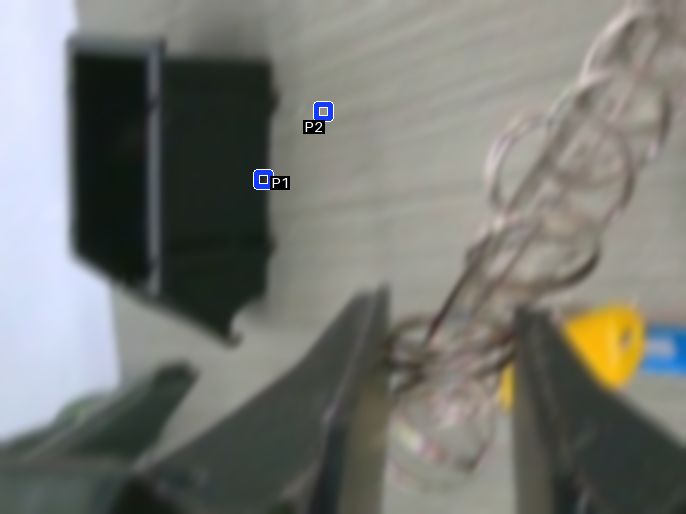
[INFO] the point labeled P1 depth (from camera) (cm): 53.5
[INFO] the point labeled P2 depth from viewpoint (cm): 48.7
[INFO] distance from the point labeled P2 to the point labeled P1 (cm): 6.9
